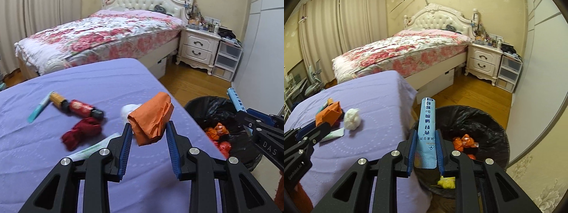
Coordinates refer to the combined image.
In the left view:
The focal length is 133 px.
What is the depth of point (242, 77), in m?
1.109
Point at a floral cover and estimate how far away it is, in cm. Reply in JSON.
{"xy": [104, 35], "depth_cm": 69.7}
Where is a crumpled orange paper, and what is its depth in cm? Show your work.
Position in the image: (150, 118)
Edges: (142, 104), (163, 133)
Apparent size = sqrt((163 - 142)^2 + (133 - 104)^2) = 36 px
Physical size: about 3.3 cm
Distance = focal length * physical size / apparent size = 133 * 3.3 / 36 = 12.2 cm
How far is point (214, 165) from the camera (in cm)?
6.6
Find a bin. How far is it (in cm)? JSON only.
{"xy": [212, 106], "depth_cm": 40.0}
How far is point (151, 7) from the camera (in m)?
1.882
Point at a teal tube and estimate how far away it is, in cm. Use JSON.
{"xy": [39, 108], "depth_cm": 21.3}
